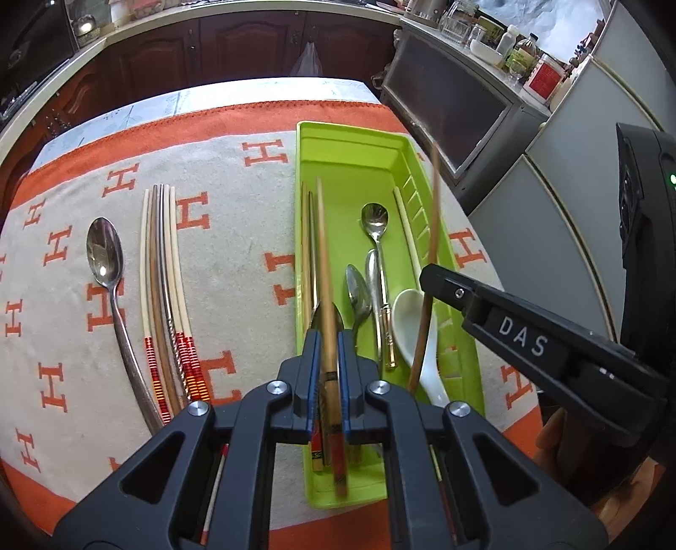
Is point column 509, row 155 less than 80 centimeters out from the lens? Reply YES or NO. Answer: YES
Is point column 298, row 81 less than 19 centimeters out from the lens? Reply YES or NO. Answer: NO
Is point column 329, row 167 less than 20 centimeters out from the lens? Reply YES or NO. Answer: NO
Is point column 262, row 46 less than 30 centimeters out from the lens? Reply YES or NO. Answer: NO
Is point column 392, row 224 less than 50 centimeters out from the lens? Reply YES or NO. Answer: YES
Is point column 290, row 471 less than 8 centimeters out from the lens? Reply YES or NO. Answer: NO
